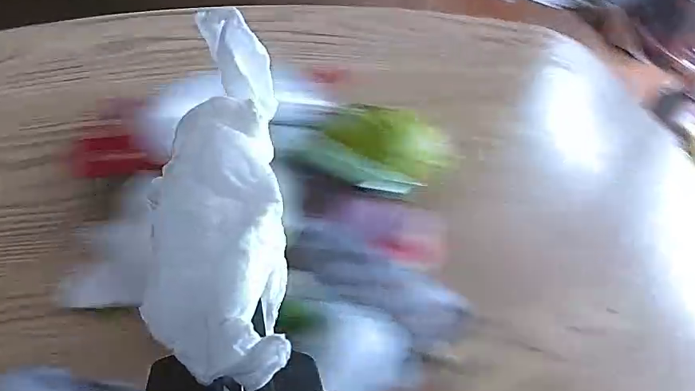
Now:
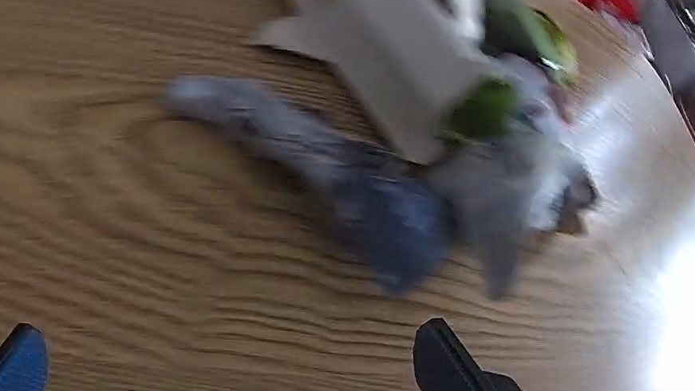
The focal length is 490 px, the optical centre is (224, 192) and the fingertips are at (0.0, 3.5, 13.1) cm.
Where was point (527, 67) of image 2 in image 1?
[359, 207]
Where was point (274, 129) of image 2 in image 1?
out of view
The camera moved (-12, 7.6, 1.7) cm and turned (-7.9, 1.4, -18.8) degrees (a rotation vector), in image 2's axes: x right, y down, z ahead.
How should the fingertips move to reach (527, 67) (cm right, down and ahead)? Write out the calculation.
Same point in image 1: (359, 207)
Lens distortion: too large to triangulate
Depth by eye ≈ 26.8 cm
Right of the camera ≈ 19.8 cm
Down from the camera ≈ -8.1 cm
From the fingertips = (right, down, depth) - fingertips = (19.8, -8.1, 26.8) - (0.0, 3.5, 13.1) = (19.8, -11.6, 13.7) cm
Is that point where the fingertips would close? no
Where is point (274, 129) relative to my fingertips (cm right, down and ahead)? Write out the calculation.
Same point in image 1: out of view, so can't triangulate
Depth by eye ≈ 20.5 cm
Right of the camera = (x - centre x) · depth / focal length = (274 - 224) · 20.5 / 490 = 2.1 cm
Down from the camera = (y - centre y) · depth / focal length = (129 - 192) · 20.5 / 490 = -2.6 cm
From the fingertips = (right, down, depth) - fingertips = (2.1, -2.6, 20.5) - (0.0, 3.5, 13.1) = (2.1, -6.1, 7.4) cm
Is that point where the fingertips would close? no
